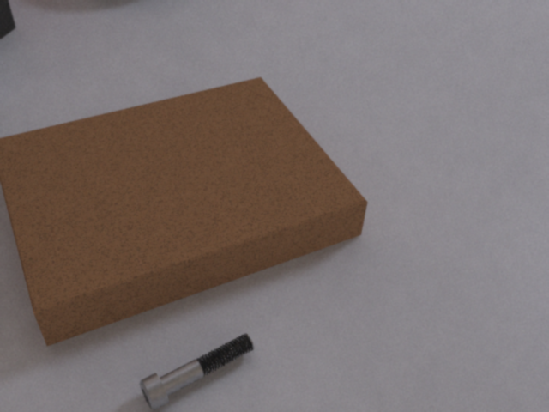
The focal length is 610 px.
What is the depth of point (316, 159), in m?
0.306
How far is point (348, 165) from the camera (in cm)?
34.1
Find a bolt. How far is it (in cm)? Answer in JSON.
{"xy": [192, 371], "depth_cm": 23.4}
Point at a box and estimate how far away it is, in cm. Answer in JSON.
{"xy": [167, 202], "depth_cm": 27.9}
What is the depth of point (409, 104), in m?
0.387
